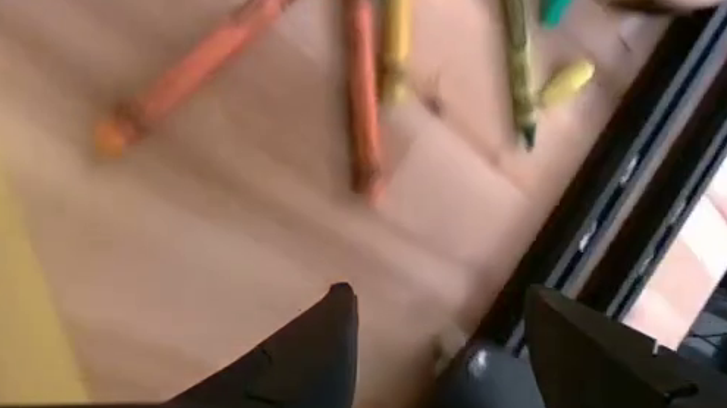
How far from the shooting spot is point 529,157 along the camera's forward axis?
0.712 feet

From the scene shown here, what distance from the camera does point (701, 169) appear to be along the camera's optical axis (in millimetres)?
242

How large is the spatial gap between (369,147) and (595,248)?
12.9 cm

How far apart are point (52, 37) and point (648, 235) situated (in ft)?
0.878

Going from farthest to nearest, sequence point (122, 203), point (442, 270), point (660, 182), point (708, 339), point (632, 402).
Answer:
point (708, 339), point (660, 182), point (442, 270), point (122, 203), point (632, 402)

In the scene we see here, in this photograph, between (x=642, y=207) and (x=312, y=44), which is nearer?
(x=312, y=44)

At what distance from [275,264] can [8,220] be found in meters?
0.080

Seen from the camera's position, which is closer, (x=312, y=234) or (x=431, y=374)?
(x=312, y=234)

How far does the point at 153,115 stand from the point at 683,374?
0.149m

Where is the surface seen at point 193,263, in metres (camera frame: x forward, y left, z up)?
(0.169, 0.058, -0.021)

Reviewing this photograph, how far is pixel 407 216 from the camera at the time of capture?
19.9 cm

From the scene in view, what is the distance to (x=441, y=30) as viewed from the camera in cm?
18.2

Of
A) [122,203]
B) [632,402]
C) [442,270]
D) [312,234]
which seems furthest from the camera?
[442,270]

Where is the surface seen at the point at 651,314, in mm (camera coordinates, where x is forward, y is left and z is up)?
(280, -180, -69)

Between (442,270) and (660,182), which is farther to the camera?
(660,182)

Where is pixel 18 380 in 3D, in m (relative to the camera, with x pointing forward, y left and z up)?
(0.157, 0.109, -0.056)

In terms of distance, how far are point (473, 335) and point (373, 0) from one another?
160 mm

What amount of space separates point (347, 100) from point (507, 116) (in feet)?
0.246

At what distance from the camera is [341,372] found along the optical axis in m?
0.083

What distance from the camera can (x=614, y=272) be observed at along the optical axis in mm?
247

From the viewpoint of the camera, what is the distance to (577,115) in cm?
22.2

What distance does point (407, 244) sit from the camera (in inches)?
7.99

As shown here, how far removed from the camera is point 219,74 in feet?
0.515
